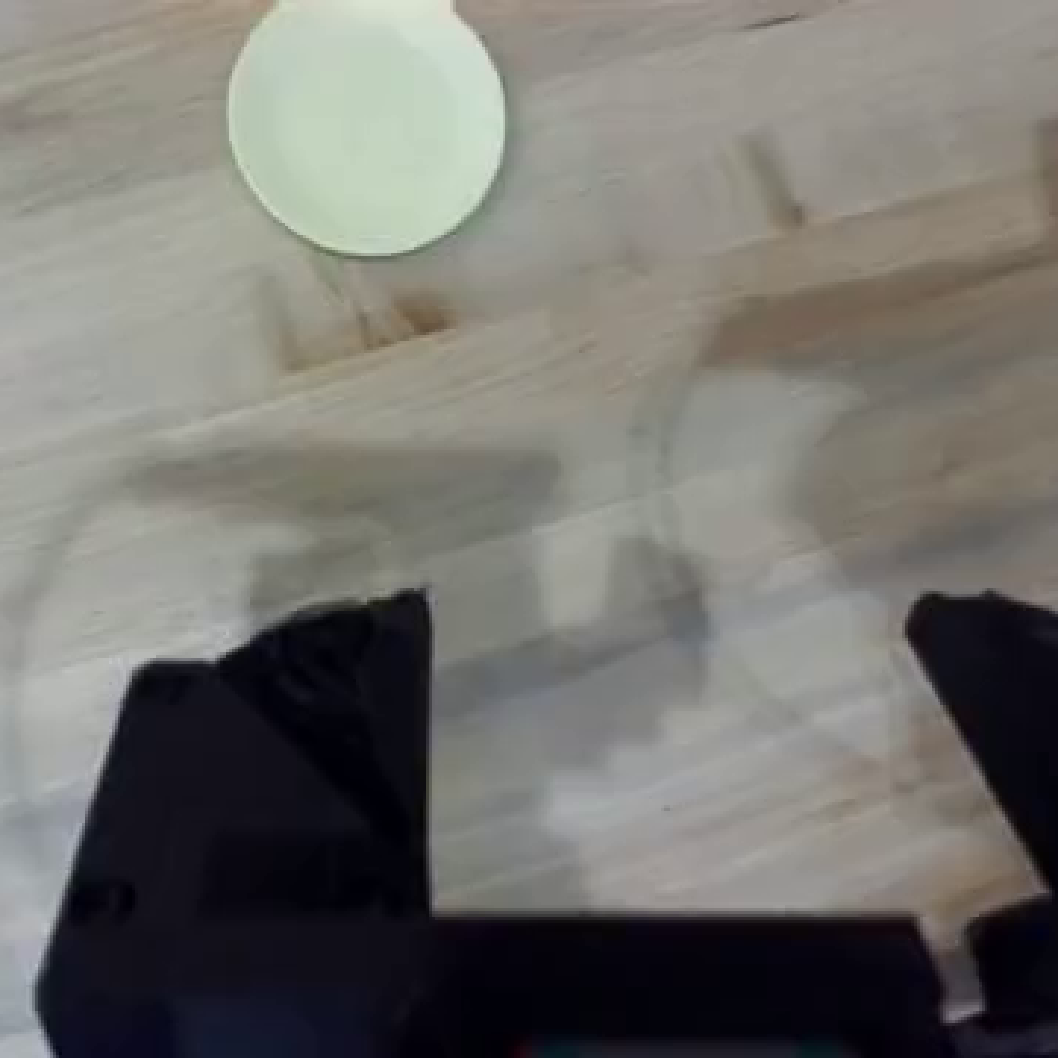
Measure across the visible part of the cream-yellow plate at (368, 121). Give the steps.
Real span ≈ 11.4 cm
Opposite edges: (230, 127), (506, 127)
Apparent span = 506 - 230 = 276 px
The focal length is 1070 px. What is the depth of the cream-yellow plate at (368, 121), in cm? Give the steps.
Distance = focal length × real span / apparent span = 1070 × 11.4 / 276 = 44.2 cm
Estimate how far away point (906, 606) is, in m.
0.477
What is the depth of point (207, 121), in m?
0.444
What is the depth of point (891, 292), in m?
0.475
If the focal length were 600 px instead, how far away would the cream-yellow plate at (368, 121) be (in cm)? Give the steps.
Distance = focal length × real span / apparent span = 600 × 11.4 / 276 = 24.8 cm
